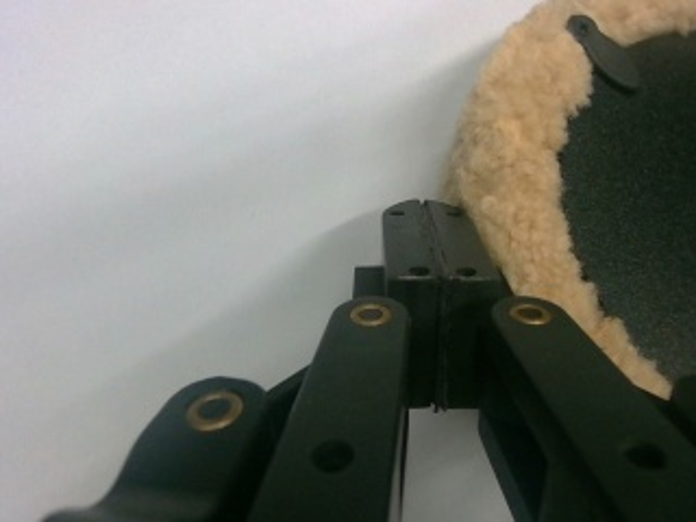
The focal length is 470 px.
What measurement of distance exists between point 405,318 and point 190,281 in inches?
2.20

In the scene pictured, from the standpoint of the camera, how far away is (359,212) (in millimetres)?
116

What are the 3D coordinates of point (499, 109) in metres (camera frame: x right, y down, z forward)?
(0.033, -0.033, 0.100)

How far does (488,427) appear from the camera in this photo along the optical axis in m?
0.080

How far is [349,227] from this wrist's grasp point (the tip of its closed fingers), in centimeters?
1.7

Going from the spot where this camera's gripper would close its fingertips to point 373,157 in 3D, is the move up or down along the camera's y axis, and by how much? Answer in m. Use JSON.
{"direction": "up", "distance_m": 0.022}

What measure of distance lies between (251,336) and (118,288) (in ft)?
0.100

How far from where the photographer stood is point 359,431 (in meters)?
0.055

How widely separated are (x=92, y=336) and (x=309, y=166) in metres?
0.061

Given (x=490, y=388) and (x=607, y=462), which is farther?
(x=490, y=388)

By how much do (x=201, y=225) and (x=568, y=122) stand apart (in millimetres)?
87

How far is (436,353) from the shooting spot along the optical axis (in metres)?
0.083

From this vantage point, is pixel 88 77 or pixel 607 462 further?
pixel 88 77

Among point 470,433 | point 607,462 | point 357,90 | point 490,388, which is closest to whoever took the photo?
point 607,462

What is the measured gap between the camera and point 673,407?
5.6 cm

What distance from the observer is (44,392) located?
10.1 cm

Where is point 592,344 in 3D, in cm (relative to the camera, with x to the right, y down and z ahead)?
(3.5, 1.2, 6.5)

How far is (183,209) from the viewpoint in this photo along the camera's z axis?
113mm

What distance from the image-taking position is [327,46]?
0.423 ft

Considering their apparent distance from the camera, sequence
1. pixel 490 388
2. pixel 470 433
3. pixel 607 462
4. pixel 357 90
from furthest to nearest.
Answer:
pixel 357 90
pixel 470 433
pixel 490 388
pixel 607 462

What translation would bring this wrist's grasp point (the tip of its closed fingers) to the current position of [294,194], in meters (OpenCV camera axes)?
(-0.027, -0.012, 0.010)

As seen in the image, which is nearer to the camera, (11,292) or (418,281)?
(418,281)

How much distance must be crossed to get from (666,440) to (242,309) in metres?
0.083

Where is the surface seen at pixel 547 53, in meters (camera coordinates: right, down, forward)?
(0.046, -0.048, 0.104)

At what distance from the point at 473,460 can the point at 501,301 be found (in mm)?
45

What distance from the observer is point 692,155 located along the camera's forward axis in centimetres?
10.7

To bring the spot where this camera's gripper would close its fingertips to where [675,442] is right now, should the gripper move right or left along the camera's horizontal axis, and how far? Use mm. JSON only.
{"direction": "right", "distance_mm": 21}
